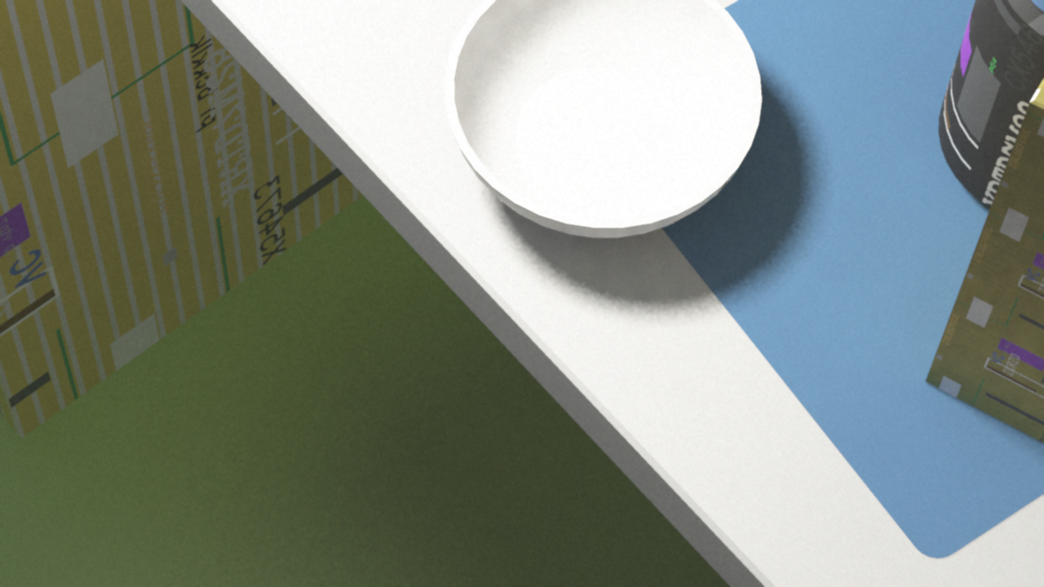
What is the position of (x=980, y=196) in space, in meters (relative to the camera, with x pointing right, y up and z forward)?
(0.161, 0.034, 0.948)

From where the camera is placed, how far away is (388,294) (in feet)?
6.406

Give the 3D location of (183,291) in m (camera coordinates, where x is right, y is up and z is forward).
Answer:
(-0.238, 0.001, 1.900)

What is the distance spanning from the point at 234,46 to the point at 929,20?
256 mm

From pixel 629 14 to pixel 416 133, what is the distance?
0.087 m

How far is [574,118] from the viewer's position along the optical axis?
0.964 metres

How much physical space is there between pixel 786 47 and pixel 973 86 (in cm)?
9.5

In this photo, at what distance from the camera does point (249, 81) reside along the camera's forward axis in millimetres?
1744

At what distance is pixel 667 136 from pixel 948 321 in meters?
0.135

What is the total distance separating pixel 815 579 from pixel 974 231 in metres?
0.146

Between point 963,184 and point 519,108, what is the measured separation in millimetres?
159

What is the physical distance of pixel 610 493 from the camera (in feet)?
6.186

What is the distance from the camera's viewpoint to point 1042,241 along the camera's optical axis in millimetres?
815

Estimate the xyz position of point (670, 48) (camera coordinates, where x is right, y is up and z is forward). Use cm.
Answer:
(5.3, 8.8, 96.7)

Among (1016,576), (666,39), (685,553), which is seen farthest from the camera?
(685,553)

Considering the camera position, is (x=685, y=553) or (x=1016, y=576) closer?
(x=1016, y=576)

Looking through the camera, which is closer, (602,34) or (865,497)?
(865,497)

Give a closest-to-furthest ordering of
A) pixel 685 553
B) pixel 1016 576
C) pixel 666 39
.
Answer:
pixel 1016 576 → pixel 666 39 → pixel 685 553

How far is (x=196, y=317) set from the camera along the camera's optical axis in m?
1.939

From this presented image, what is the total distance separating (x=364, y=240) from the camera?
6.471 feet

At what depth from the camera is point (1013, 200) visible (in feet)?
2.644

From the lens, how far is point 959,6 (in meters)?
0.996
